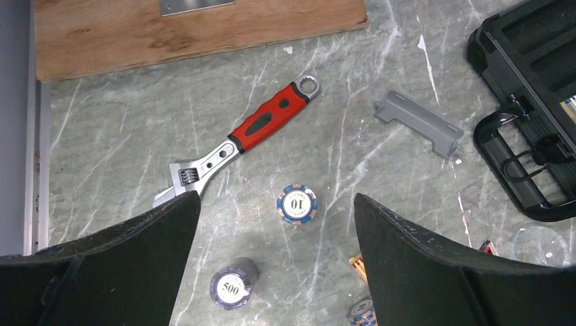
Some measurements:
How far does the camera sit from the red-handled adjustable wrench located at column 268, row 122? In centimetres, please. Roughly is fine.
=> ~36cm
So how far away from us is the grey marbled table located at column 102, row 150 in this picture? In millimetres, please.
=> ~372mm
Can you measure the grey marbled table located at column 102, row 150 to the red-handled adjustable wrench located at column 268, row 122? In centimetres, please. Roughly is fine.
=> ~22cm
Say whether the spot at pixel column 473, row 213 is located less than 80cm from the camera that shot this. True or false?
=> true
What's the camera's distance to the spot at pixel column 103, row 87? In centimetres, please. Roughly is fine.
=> ~39cm
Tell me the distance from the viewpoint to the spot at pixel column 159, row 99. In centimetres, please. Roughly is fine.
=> ~38cm
